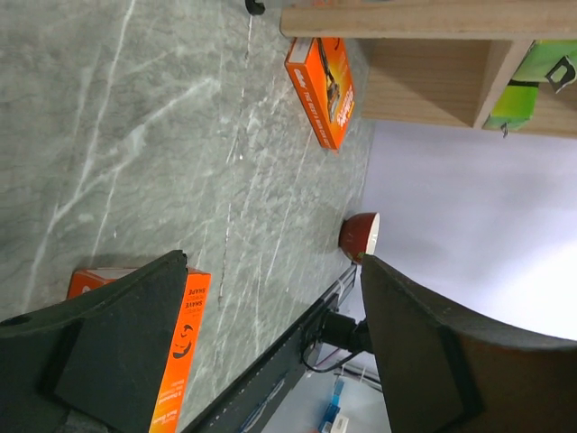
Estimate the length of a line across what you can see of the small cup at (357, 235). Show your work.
Physical size: about 9.8 cm
Opposite edges: (354, 261), (361, 213)
Size in the image = sqrt((361 - 354)^2 + (261 - 213)^2) = 49 px
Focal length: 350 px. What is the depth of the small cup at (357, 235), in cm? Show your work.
Depth = focal length * physical size / size in the image = 350 * 9.8 / 49 = 70.0 cm
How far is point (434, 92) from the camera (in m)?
0.630
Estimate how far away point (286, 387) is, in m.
0.581
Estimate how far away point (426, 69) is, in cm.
63.2
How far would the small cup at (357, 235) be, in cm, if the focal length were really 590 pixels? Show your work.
Depth = focal length * physical size / size in the image = 590 * 9.8 / 49 = 118.0 cm
